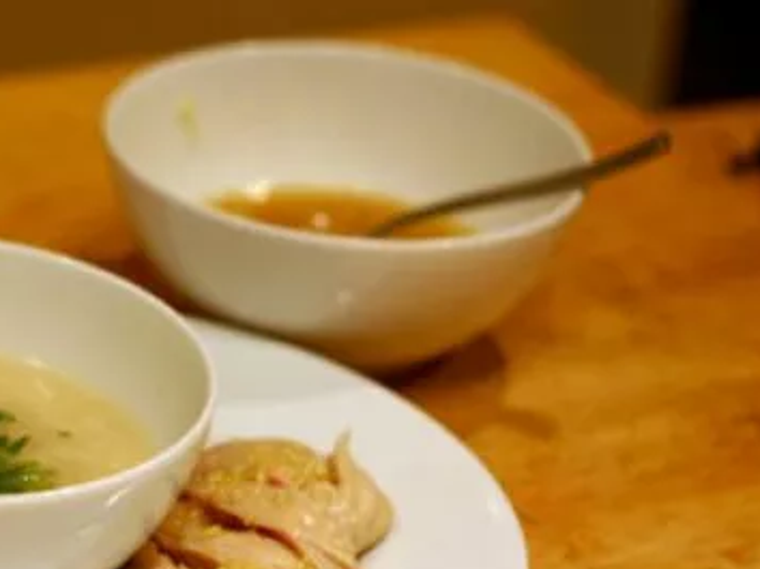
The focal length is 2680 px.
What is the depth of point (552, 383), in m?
0.838
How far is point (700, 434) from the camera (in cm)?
80.9
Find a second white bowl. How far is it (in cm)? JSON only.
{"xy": [338, 149], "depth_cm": 94.7}
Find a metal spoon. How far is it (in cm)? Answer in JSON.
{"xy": [533, 185], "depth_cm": 85.1}
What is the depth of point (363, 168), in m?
0.943
